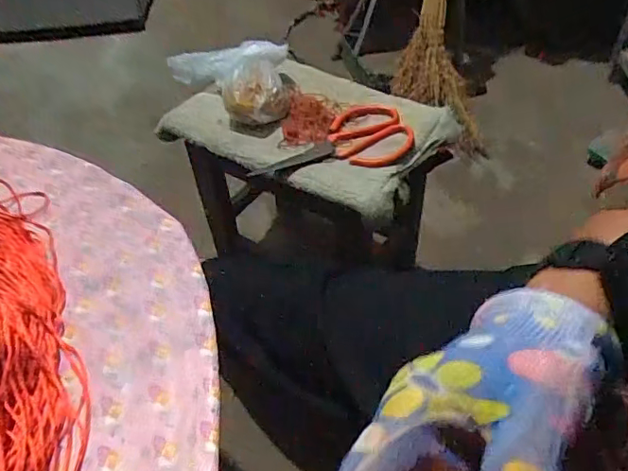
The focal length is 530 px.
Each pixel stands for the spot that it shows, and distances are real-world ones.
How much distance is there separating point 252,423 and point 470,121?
2.413 ft

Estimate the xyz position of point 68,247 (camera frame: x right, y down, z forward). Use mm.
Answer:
(-216, 10, 467)

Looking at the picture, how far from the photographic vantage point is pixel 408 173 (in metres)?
0.624

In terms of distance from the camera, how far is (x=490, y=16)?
4.178 ft

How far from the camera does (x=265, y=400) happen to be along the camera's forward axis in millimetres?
737

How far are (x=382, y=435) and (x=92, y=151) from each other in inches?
51.23

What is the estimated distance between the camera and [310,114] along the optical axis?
67.3cm

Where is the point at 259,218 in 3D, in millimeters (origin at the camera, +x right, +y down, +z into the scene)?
(-108, -33, 1057)

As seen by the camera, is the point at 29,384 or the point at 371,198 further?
the point at 371,198

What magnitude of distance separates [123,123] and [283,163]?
0.819 meters

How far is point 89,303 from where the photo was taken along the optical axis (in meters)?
0.430

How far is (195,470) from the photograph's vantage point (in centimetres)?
33.7

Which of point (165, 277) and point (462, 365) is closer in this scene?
point (462, 365)

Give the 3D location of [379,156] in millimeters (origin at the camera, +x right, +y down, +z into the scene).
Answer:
(78, -93, 627)

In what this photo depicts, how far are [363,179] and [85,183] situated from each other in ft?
0.969

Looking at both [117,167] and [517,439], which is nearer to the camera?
[517,439]

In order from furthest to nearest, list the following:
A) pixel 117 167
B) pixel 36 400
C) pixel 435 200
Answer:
pixel 117 167 > pixel 435 200 > pixel 36 400

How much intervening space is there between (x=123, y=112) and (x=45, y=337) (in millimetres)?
1016

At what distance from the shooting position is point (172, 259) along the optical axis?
0.451 metres

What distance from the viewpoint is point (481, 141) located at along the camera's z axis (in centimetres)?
107.9

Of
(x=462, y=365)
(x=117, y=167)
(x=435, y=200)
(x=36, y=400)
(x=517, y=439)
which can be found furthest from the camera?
(x=117, y=167)

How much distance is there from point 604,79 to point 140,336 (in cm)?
125.0

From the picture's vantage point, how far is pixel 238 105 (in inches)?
25.98
